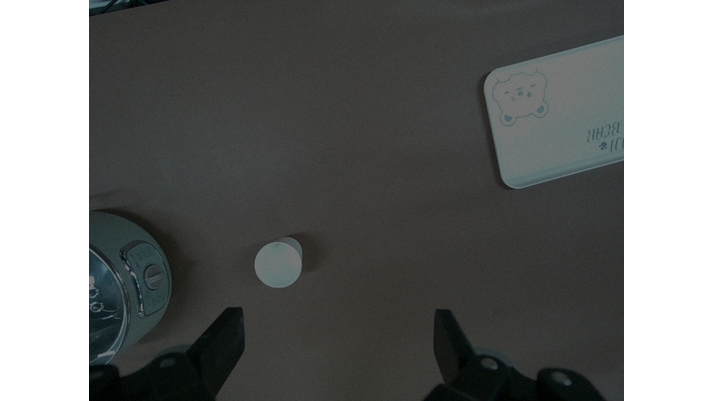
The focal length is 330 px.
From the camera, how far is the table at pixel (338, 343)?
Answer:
63.7 cm
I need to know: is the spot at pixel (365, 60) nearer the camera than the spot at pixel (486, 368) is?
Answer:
no
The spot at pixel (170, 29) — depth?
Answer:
54.7 cm
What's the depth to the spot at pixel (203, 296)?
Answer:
61.3 cm
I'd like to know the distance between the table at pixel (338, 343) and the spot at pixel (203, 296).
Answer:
27.5 cm
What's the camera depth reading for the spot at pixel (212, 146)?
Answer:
57.5 cm
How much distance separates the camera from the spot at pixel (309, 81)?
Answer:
56.8 cm
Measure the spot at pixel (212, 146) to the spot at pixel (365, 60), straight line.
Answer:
31.1 cm
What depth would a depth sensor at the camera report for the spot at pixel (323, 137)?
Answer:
58.2 cm
